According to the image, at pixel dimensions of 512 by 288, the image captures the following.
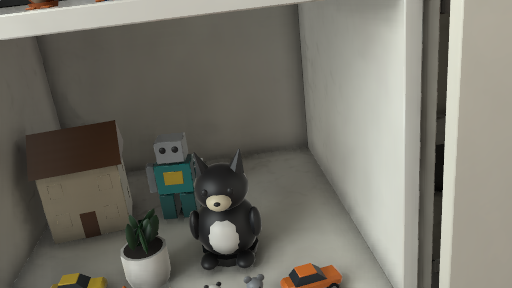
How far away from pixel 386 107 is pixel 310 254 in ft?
0.802

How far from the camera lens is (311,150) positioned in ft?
3.193

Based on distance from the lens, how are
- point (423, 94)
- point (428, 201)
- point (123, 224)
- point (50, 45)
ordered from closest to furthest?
point (423, 94) < point (428, 201) < point (123, 224) < point (50, 45)

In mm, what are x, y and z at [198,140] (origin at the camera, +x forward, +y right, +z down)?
(972, -119, -7)

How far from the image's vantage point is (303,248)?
0.654m

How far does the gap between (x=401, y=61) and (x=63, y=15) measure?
0.304 m

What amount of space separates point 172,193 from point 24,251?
233 mm

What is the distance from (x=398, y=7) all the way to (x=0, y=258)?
1.914ft

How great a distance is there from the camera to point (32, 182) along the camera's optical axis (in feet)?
2.503

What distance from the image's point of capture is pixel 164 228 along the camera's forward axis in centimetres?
74.6

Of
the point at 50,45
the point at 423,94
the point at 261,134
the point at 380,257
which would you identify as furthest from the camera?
the point at 261,134

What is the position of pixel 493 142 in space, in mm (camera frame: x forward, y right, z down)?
(408, 207, -1)

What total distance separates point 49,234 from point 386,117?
57.5 cm

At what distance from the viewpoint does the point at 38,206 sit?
773mm

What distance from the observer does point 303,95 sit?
96.3 centimetres

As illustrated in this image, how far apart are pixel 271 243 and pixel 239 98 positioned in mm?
367

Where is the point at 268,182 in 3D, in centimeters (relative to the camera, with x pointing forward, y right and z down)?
(86.0, 2.3, 7.1)

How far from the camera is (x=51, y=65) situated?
0.887 metres

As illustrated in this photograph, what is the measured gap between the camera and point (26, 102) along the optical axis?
784 millimetres

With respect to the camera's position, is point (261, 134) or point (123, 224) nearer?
point (123, 224)

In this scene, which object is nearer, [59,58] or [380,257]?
[380,257]

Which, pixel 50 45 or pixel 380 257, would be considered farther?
pixel 50 45

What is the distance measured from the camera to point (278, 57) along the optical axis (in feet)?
3.049
